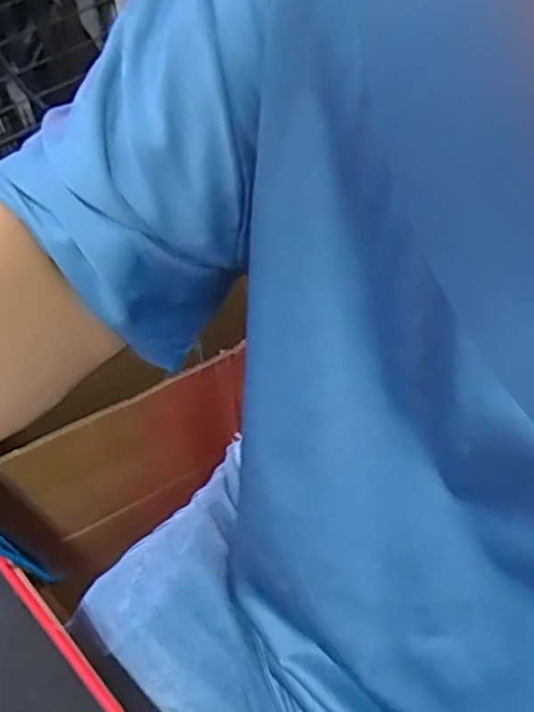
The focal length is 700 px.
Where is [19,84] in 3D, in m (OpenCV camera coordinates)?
(-0.291, -0.313, 0.829)

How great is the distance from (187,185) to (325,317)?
3.10 inches

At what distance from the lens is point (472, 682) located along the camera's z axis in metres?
0.358

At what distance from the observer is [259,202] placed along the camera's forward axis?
28.7cm

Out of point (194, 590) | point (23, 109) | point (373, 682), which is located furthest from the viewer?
point (23, 109)

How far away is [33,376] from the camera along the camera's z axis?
31.2cm

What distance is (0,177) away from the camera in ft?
1.054

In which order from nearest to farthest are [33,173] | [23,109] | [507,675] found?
[33,173] < [507,675] < [23,109]

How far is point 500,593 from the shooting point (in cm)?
34.0

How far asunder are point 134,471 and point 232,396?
0.137 m

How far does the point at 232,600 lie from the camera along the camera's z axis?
47.8cm

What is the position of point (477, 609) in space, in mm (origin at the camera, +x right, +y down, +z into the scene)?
(104, 127, 348)

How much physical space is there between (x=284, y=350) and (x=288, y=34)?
0.123m

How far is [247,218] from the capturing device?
293 mm

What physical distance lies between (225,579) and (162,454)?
0.964 feet

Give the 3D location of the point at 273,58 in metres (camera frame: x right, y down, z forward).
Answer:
(0.001, -0.103, 0.258)

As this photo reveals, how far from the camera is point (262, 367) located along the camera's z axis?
32.0 cm

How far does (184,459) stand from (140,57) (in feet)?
1.819

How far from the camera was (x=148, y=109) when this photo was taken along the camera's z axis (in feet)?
0.916

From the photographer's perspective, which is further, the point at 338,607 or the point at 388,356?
the point at 338,607

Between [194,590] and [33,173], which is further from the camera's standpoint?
[194,590]

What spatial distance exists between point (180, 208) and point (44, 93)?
0.672m
